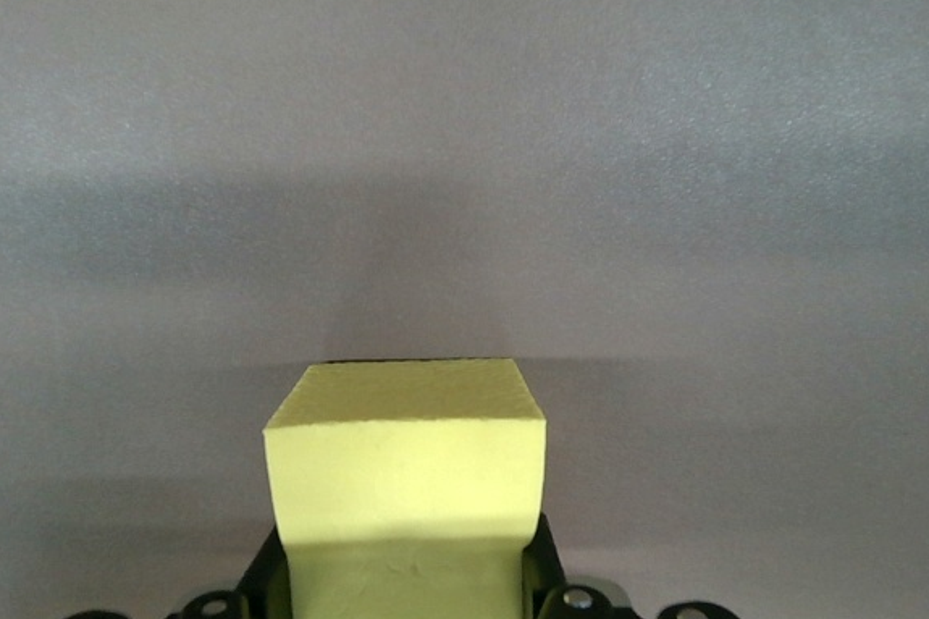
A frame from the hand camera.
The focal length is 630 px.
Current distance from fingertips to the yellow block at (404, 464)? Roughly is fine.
4 centimeters

